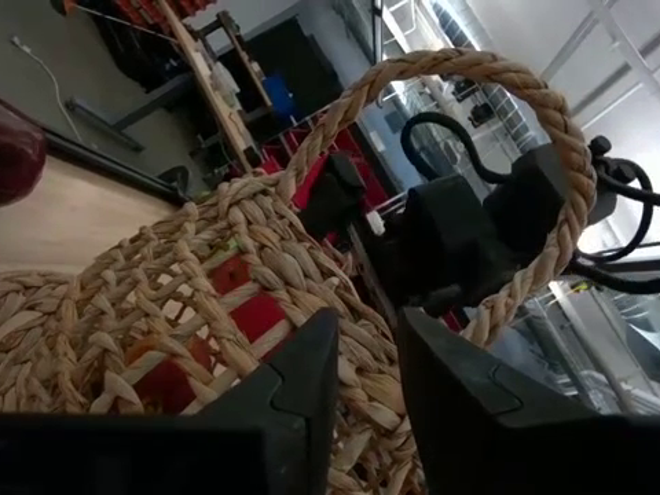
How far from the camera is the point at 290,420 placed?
5.6 cm

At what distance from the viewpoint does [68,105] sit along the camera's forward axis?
2.130 metres

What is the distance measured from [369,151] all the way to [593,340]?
2453 millimetres

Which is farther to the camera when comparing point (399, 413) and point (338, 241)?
point (338, 241)

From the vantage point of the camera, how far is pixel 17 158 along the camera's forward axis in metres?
0.286

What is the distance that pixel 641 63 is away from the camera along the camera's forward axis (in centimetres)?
211.9

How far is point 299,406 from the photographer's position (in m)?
0.060

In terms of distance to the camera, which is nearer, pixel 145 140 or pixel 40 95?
pixel 40 95

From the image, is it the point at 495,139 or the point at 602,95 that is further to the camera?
the point at 495,139

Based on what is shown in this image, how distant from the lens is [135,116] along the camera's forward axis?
7.873 feet

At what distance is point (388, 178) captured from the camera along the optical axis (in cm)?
351.4

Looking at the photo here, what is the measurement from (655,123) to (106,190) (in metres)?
2.911

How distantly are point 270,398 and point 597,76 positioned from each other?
3.297 m

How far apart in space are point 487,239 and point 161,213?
53.4 cm

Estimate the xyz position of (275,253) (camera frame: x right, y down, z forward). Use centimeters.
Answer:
(-2.3, 0.3, 18.9)

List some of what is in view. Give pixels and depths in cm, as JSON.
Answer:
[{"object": "loop handle", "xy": [494, 76], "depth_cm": 17.2}]

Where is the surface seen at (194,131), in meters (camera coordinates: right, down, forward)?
(-1.086, -0.931, 3.576)

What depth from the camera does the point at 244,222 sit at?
198mm
